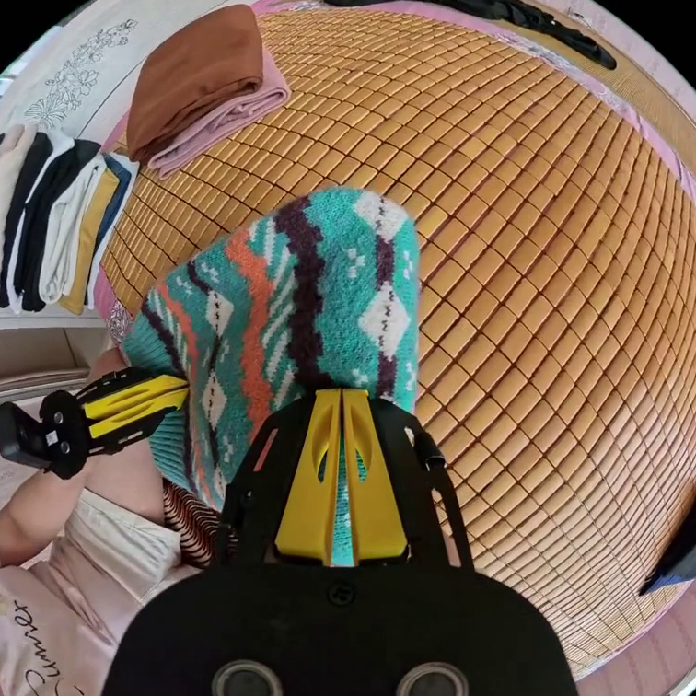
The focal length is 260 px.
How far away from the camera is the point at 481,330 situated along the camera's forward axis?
0.205m

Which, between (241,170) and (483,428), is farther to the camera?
(241,170)

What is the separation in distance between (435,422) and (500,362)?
7.7 cm

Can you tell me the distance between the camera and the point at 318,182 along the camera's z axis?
0.244 metres

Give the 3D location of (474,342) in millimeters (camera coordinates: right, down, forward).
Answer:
(107, -7, 206)

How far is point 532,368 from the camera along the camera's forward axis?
19.3cm

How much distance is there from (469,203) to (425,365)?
160 mm

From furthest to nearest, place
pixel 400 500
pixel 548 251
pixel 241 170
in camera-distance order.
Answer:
pixel 241 170
pixel 548 251
pixel 400 500

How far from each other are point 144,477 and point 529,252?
0.594 meters

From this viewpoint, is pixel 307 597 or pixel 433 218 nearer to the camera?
pixel 307 597

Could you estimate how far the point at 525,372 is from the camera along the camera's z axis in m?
0.195

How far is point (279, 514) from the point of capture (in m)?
0.059

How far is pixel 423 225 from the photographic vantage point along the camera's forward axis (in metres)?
0.220

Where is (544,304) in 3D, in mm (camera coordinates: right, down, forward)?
(175, -45, 194)

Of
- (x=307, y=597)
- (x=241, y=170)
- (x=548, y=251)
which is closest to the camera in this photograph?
(x=307, y=597)

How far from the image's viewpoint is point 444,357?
21.0cm

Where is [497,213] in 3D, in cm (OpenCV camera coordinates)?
(13.9, -13.2, 20.7)

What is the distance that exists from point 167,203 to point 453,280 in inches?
15.40

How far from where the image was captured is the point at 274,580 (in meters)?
0.038

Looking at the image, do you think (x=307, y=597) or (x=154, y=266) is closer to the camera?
(x=307, y=597)

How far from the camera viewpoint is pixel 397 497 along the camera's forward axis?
0.066 m

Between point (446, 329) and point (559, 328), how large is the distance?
0.108m

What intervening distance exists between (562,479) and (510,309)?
0.168 metres
